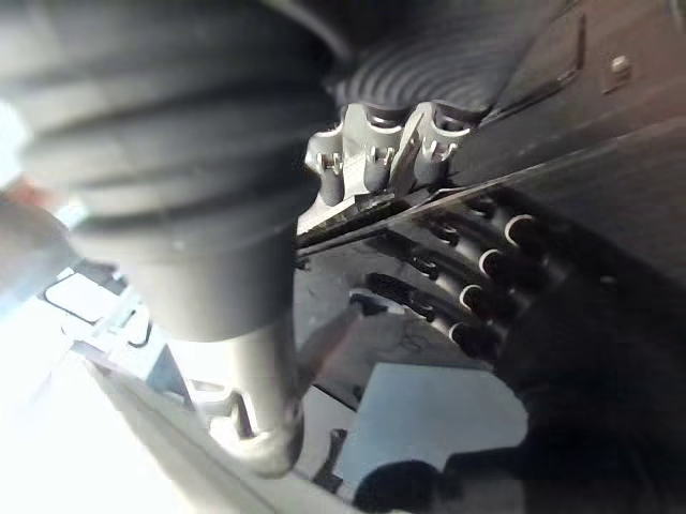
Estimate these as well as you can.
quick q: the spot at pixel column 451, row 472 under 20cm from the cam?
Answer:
yes
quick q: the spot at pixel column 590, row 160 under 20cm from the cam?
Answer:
yes
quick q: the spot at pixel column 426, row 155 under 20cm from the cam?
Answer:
yes
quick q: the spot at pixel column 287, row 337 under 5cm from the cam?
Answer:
no
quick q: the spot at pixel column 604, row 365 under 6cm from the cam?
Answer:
no
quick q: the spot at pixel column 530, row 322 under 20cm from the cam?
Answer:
yes
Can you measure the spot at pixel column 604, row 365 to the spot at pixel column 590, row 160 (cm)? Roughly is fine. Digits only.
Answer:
7
